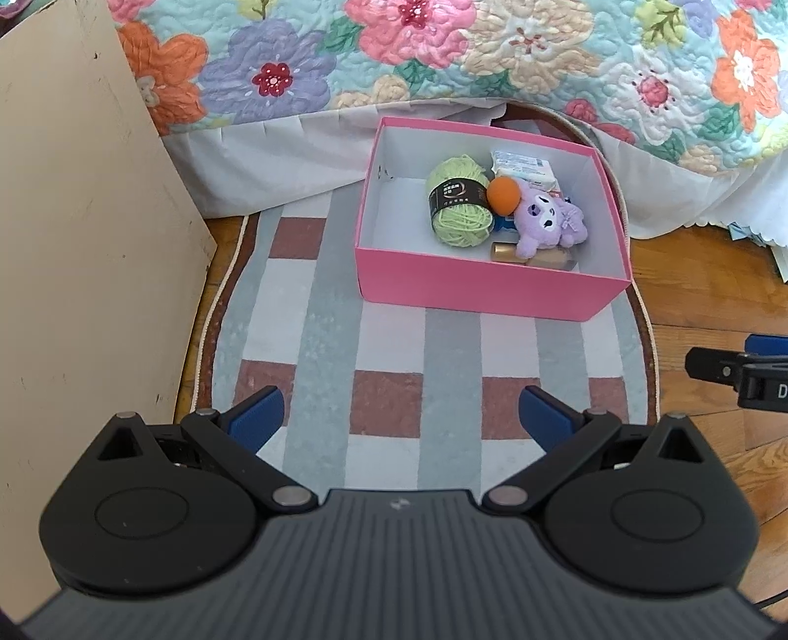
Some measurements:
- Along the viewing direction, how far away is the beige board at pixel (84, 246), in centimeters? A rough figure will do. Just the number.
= 21
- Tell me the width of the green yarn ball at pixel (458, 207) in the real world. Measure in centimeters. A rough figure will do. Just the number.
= 7
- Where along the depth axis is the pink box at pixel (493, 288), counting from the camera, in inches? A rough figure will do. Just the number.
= 14
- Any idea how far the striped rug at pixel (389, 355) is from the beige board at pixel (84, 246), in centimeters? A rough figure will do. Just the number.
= 32
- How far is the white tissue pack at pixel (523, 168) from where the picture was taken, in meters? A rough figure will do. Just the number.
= 0.42
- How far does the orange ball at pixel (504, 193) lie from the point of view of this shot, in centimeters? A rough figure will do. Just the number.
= 39
